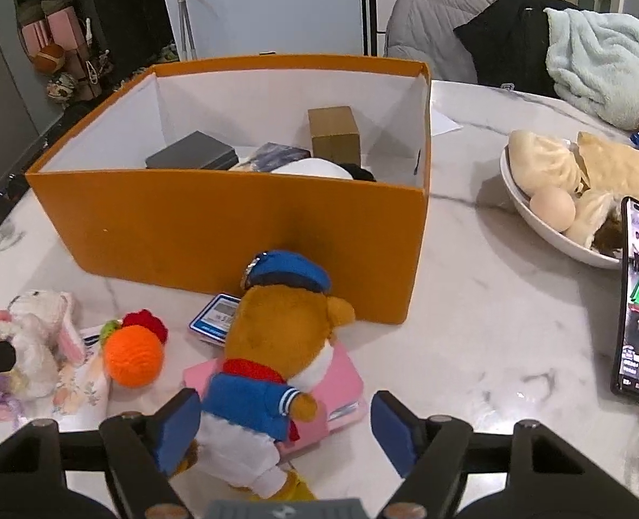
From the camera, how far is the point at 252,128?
43.2 cm

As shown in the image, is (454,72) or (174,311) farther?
(454,72)

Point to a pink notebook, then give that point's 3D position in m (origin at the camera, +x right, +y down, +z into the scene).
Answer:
[337, 384], at (0.011, 0.072, 0.226)

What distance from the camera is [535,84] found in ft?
2.16

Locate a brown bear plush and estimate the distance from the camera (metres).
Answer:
(278,364), 0.188 metres

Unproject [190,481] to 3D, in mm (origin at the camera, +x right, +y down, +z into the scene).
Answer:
(-77, 132, 209)

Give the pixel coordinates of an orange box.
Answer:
(239, 212)

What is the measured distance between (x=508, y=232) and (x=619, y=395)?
175mm

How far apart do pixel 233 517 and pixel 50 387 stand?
0.820ft

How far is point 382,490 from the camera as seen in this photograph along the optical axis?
202 mm

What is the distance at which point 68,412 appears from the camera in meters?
0.22

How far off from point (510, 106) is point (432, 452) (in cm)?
59.5

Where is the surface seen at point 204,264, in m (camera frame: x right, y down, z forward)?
(-0.080, 0.003, 0.279)

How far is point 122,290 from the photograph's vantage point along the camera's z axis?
31.6 centimetres

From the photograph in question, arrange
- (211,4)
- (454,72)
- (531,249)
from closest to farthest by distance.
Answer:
(531,249)
(454,72)
(211,4)

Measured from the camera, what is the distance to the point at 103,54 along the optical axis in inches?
87.96

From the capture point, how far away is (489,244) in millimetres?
334

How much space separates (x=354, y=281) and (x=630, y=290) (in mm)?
212

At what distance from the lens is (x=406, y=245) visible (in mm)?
223
